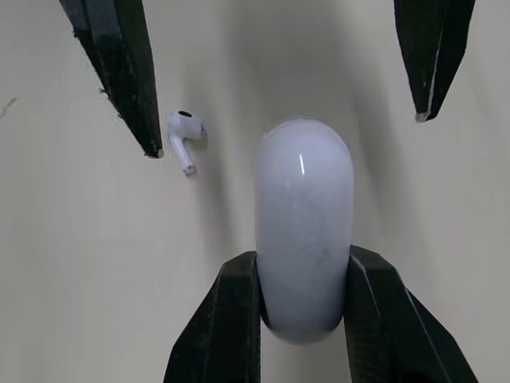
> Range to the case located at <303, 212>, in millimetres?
76 millimetres or so.
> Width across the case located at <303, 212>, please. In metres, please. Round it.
Just about 0.02 metres.
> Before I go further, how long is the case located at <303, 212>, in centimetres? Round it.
Probably 5 centimetres.
